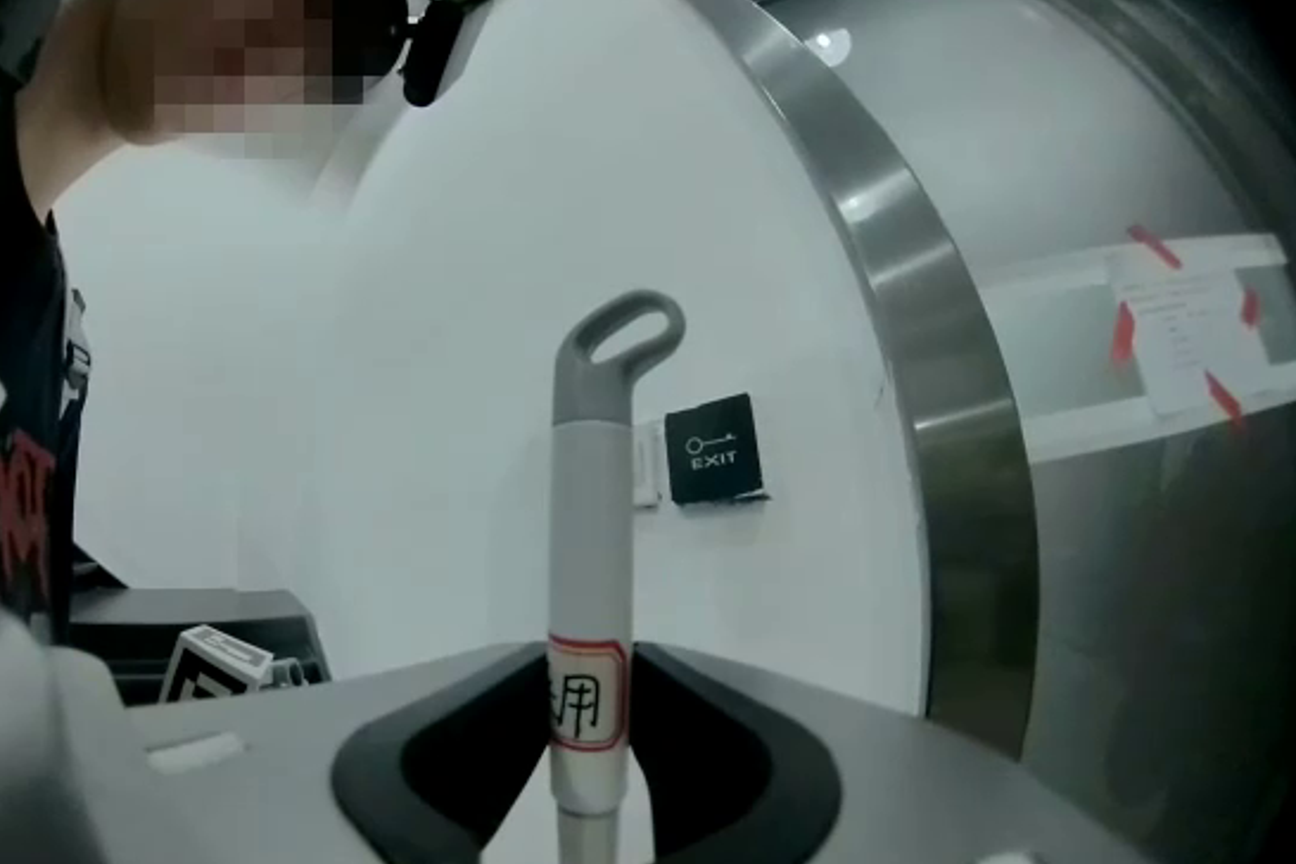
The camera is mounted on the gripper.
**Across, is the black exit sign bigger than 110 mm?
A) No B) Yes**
A) No

